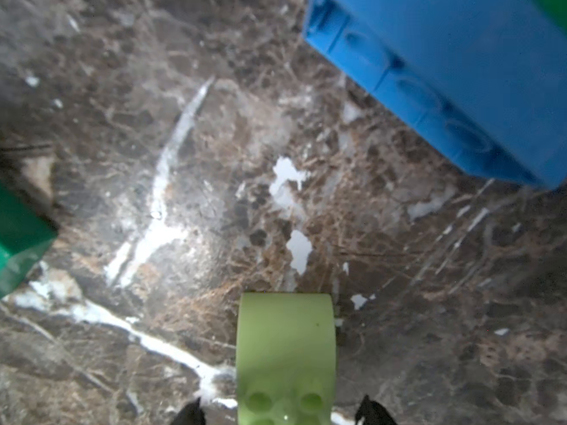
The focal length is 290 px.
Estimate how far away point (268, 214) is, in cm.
9.6
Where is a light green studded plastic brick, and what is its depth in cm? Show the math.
Position in the image: (284, 322)
Edge pixels: (237, 373), (335, 373)
Span in pixels = 335 − 237 = 98 px
Actual span ≈ 3.0 cm
Depth = focal length × actual span ÷ span in pixels = 290 × 3.0 ÷ 98 = 8.9 cm
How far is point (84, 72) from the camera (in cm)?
8.3
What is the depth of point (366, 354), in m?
0.113
